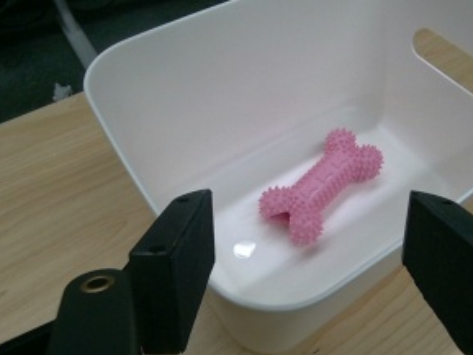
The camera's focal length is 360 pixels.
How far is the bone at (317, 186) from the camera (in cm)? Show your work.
Physical size ≈ 9.9 cm
Endpoints: (281, 225), (357, 144)
Size in pixels = √((357 - 281)² + (225 - 144)²) = 111 px
Depth = focal length × physical size / size in pixels = 360 × 9.9 / 111 = 32.1 cm
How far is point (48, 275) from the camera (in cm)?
27.4
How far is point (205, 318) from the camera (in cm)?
26.5
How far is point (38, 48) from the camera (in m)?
1.426
